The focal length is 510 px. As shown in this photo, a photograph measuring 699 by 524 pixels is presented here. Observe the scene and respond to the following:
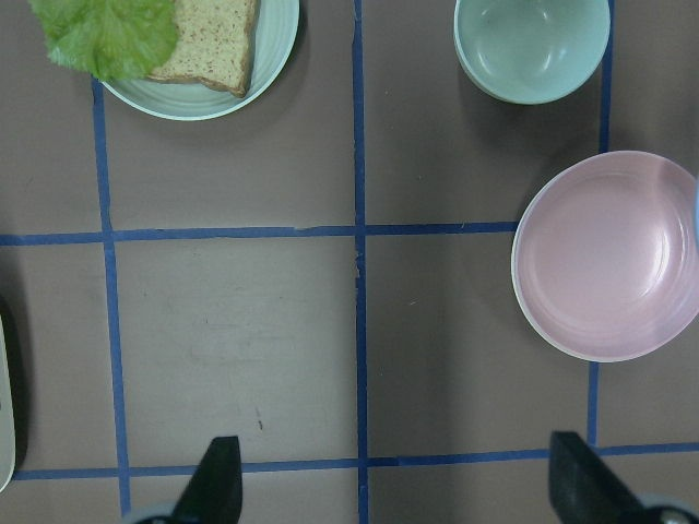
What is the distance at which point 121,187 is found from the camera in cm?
48.1

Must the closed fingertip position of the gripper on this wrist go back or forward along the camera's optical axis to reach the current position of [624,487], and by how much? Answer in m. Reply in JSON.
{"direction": "back", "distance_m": 0.045}

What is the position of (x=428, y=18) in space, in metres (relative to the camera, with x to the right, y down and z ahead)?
(0.072, -0.232, 0.478)

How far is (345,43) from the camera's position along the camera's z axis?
1.564 ft

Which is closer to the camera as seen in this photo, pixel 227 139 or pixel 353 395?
pixel 227 139

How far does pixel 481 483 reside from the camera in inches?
20.99

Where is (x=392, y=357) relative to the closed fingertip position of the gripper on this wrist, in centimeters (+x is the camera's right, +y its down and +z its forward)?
(2.8, 3.7, 35.3)

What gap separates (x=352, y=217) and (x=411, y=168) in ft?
0.245

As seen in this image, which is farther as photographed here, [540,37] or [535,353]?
[535,353]

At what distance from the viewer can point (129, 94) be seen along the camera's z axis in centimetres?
45.3

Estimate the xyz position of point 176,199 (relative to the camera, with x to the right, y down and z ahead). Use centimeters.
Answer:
(-16.8, -6.2, 48.4)

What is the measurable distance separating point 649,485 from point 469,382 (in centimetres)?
23.3

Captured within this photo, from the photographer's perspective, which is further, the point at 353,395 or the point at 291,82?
the point at 353,395

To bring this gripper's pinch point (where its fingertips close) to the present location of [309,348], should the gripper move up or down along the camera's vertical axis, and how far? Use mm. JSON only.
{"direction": "down", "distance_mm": 27}

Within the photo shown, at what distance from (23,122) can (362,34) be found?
327 millimetres

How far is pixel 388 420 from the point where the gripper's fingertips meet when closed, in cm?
37.5

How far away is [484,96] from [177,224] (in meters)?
0.320

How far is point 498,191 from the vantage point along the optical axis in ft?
1.639

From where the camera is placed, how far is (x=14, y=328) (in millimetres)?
490

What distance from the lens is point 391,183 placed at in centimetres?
49.4

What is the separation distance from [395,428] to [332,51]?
37.7cm

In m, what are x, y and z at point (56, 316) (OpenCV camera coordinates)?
(-0.288, 0.051, 0.491)

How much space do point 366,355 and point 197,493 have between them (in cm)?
40.1

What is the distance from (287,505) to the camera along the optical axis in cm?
52.5

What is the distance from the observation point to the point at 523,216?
1.558ft
